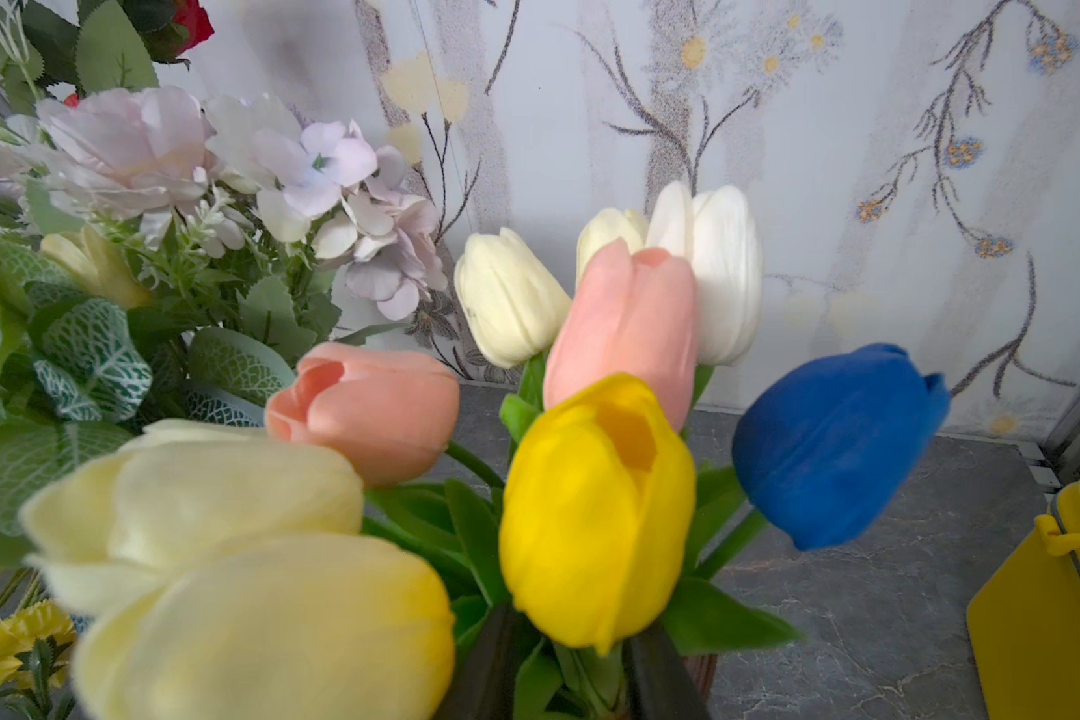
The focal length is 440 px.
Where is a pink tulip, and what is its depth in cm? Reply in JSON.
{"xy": [629, 332], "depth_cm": 9.0}
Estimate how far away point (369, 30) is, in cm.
39.8
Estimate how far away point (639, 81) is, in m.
0.363
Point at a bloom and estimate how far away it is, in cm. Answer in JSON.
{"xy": [516, 304], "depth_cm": 12.8}
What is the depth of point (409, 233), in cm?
19.0
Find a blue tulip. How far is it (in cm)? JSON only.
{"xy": [833, 437], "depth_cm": 8.9}
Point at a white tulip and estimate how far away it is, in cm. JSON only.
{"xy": [703, 229], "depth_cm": 11.1}
